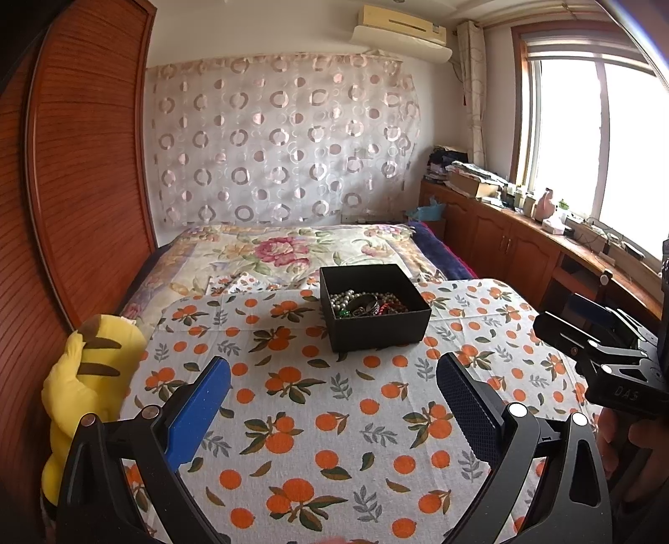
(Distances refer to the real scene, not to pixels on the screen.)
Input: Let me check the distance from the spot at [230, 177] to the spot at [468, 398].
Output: It comes to 218.1 centimeters.
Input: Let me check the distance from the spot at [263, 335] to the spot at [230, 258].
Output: It comes to 88.7 centimeters.
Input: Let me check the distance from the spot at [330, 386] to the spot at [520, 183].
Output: It comes to 216.0 centimeters.
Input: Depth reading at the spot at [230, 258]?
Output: 111.8 centimeters, roughly.
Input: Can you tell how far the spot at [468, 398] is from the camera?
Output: Roughly 7.6 centimeters.
